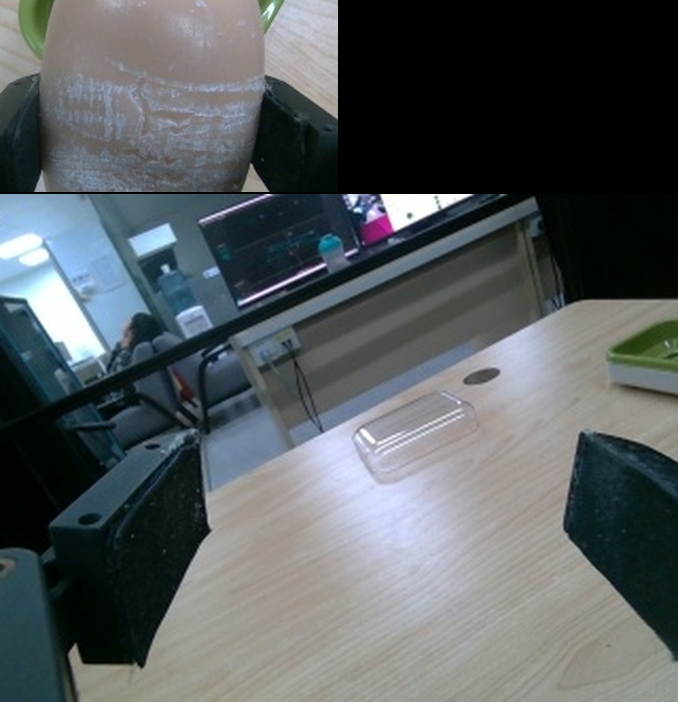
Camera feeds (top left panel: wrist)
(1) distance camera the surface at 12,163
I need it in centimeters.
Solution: 6.4 cm.
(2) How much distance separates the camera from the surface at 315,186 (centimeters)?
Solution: 7.7 cm.
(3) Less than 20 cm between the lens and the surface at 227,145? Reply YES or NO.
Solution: YES.
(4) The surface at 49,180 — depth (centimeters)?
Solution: 8.3 cm.
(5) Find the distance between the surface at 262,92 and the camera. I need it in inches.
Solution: 3.5 in.
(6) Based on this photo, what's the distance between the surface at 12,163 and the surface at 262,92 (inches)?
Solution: 2.5 in.
